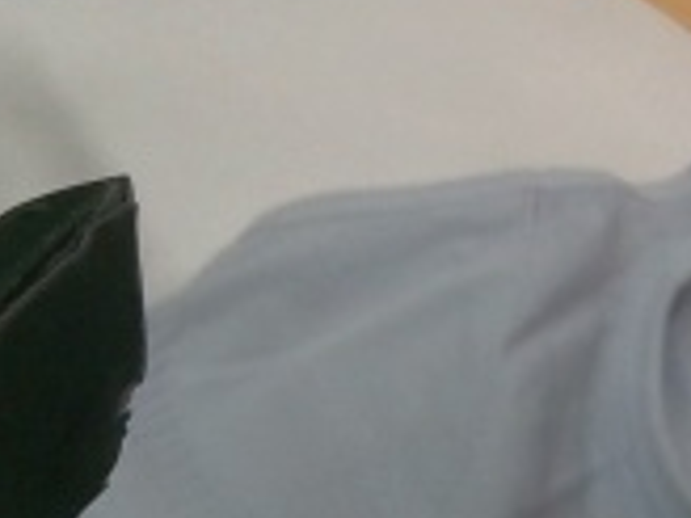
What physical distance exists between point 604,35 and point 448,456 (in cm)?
30.2

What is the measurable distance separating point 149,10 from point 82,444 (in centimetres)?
42.3

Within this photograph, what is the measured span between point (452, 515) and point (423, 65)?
266mm

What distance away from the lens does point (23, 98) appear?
1.364ft

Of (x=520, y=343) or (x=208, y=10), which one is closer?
(x=520, y=343)

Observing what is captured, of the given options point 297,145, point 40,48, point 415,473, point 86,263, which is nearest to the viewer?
point 86,263

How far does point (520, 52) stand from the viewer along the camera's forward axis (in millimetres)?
450

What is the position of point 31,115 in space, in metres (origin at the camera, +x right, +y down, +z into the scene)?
(-0.134, -0.063, 0.405)

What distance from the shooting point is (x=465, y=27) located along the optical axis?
46.7 cm

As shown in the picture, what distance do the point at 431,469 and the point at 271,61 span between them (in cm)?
25.9

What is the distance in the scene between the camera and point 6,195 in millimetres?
368

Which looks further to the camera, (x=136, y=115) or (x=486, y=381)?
(x=136, y=115)

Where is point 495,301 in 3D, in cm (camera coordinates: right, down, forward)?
(4.4, 1.2, 26.3)

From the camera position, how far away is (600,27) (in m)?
0.47

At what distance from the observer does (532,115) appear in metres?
0.41

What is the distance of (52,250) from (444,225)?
20.8 centimetres

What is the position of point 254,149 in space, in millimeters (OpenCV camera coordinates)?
(-37, -47, 391)

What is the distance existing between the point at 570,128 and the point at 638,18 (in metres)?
0.12

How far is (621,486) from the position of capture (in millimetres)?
250

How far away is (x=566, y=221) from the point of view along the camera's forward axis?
28.3cm

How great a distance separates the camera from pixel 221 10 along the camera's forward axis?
47.5cm

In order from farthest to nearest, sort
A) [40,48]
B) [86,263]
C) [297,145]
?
[40,48], [297,145], [86,263]
